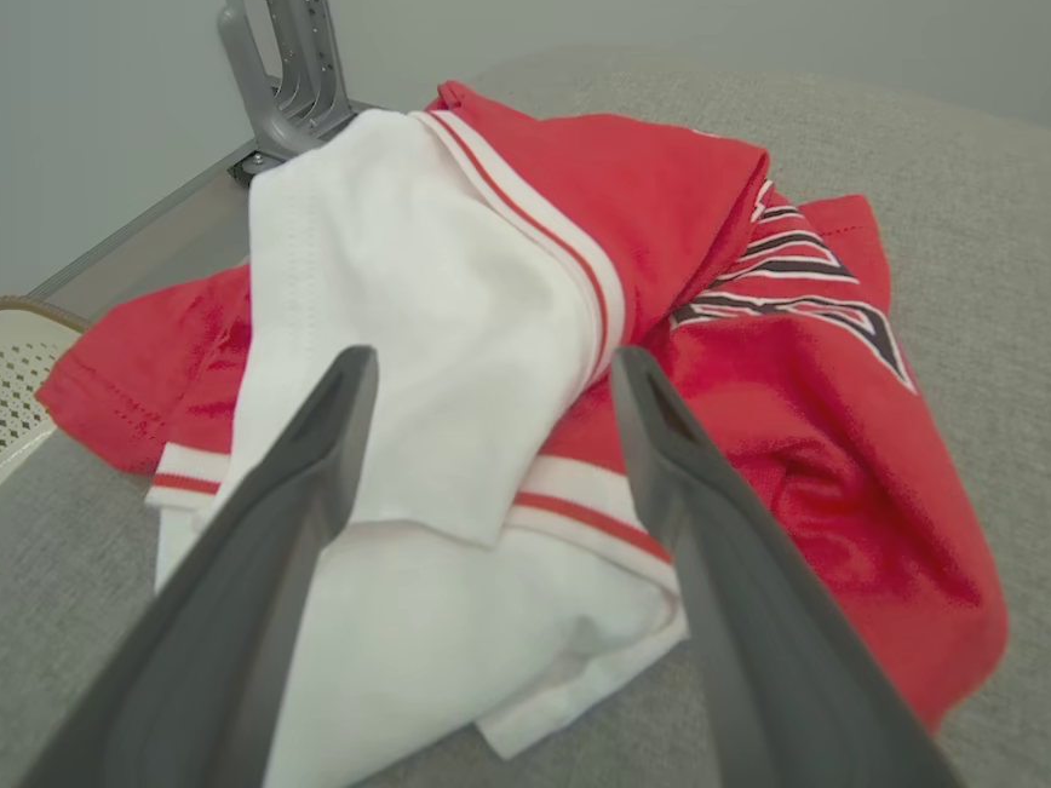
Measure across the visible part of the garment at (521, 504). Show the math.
Physical size ≈ 18.5 cm
Endpoints: (481, 98), (545, 734)
Apparent size = √((545 − 481)² + (734 − 98)²) = 639 px
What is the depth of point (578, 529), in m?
0.12
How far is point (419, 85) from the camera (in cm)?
82.1
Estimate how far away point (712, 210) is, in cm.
17.9
